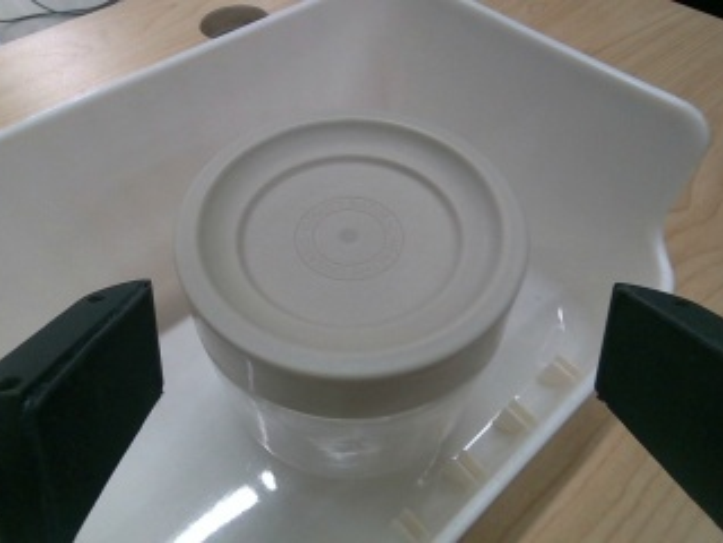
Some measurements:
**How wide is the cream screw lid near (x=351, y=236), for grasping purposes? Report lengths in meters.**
0.073 m

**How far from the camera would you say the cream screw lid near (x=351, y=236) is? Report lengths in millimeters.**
113 mm

